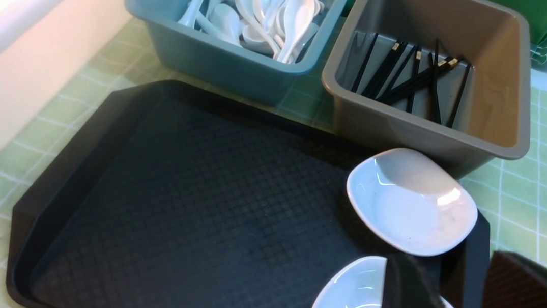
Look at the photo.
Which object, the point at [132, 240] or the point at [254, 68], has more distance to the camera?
the point at [254, 68]
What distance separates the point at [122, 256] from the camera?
about 42.3 cm
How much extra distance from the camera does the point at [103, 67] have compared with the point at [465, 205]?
about 12.2 cm
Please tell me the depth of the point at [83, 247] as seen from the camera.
about 42.5 cm
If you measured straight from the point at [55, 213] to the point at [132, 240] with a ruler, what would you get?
about 7.2 cm
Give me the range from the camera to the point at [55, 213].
about 42.5 cm
